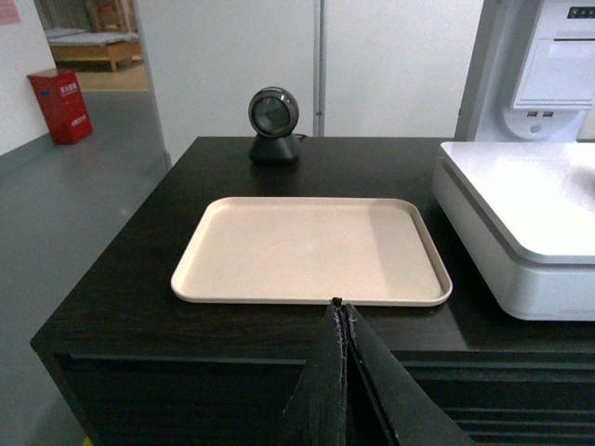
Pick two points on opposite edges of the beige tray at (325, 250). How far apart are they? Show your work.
True size ≈ 30.2 cm
Edge pixels: (186, 248), (437, 253)
Apparent size = √((437 − 186)² + (253 − 248)²) = 251 px
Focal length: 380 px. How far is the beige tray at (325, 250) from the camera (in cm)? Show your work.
Depth = focal length × true size ÷ apparent size = 380 × 30.2 ÷ 251 = 45.7 cm
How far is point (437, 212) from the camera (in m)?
0.545
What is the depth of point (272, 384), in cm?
36.6
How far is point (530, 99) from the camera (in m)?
0.550
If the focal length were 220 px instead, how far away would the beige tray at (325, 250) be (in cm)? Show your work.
Depth = focal length × true size ÷ apparent size = 220 × 30.2 ÷ 251 = 26.5 cm
